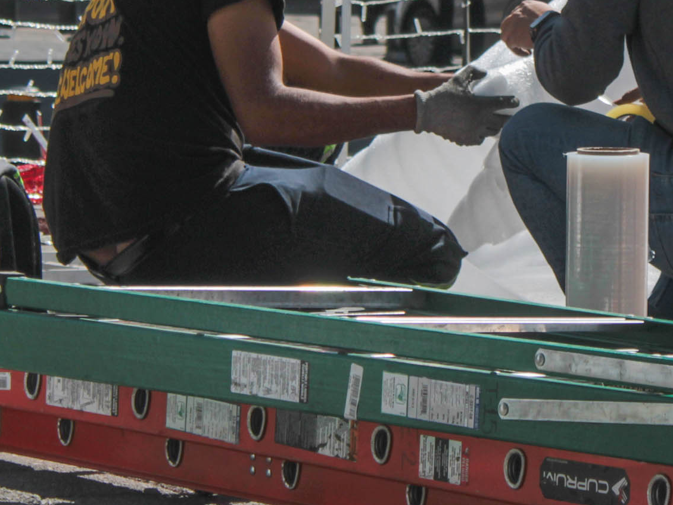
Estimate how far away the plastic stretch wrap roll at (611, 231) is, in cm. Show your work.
Endpoints: (609, 147), (608, 311)
True size ≈ 29.7 cm
Size in pixels = √((609 - 608)² + (311 - 147)²) = 164 px
Focal length ≈ 4340 px
Depth = focal length · true size / size in pixels = 4340 · 29.7 / 164 = 786.0 cm
